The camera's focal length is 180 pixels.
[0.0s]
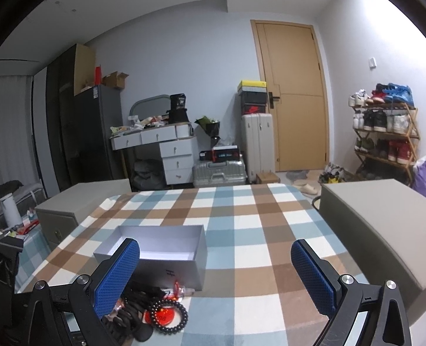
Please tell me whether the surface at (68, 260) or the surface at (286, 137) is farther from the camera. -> the surface at (286, 137)
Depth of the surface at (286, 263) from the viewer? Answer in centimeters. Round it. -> 26 centimeters
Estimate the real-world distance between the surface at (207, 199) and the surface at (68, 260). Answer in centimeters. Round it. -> 45 centimeters
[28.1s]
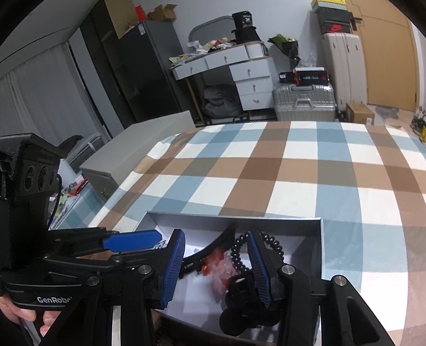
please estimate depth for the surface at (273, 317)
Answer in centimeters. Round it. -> 9 centimeters
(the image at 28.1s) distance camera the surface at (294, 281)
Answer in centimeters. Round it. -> 6 centimeters
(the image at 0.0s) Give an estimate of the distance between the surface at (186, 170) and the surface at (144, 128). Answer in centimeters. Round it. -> 67 centimeters
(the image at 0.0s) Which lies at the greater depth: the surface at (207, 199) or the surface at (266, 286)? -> the surface at (207, 199)
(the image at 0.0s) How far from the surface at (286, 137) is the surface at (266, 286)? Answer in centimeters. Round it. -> 219 centimeters
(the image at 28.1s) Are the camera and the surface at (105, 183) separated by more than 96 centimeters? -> no
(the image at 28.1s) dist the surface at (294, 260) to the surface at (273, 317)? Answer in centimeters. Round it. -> 7 centimeters
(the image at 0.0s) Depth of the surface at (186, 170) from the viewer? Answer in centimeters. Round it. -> 187 centimeters
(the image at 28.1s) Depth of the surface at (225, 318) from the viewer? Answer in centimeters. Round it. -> 10 centimeters
